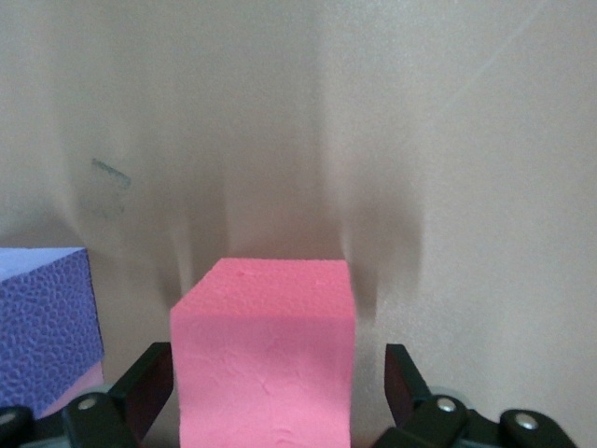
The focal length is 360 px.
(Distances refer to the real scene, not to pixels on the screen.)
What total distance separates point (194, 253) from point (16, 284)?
0.068 metres

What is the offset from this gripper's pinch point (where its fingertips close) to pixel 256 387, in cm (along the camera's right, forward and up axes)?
(-0.4, -4.8, 1.1)

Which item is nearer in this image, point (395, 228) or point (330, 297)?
point (330, 297)

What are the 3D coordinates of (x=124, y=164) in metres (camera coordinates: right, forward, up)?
(-0.081, 0.164, 0.029)

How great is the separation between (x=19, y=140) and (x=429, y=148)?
18.5cm

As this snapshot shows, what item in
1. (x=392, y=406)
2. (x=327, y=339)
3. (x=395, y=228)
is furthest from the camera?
(x=395, y=228)

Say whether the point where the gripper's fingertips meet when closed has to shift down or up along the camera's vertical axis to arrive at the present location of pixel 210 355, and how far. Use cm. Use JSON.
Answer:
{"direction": "up", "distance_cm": 2.2}

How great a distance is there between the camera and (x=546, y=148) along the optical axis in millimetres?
151

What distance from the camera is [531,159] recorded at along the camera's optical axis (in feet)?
0.499

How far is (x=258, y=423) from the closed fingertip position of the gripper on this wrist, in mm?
45

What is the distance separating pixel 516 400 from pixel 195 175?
0.189 m

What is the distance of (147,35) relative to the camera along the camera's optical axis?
5.98 inches

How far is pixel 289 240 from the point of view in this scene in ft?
0.547

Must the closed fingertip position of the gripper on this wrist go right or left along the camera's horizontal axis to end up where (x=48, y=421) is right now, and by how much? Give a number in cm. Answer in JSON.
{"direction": "left", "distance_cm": 6.3}

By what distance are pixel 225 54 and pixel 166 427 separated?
0.189 m

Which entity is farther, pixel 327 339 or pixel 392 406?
pixel 392 406

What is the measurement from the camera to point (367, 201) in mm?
161

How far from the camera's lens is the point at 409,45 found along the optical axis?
0.146 metres

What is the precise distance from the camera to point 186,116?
158 mm

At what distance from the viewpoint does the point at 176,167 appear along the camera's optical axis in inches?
6.42

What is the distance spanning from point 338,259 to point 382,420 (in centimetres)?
8.9

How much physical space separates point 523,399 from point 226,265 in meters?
0.159

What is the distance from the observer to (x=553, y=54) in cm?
14.3

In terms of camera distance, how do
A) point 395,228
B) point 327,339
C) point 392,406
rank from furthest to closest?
point 395,228, point 392,406, point 327,339

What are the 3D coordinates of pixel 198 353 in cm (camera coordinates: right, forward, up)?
(-3.3, 11.4, -4.0)

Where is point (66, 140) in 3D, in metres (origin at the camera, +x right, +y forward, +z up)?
(-0.107, 0.164, 0.040)

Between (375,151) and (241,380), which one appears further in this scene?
(375,151)
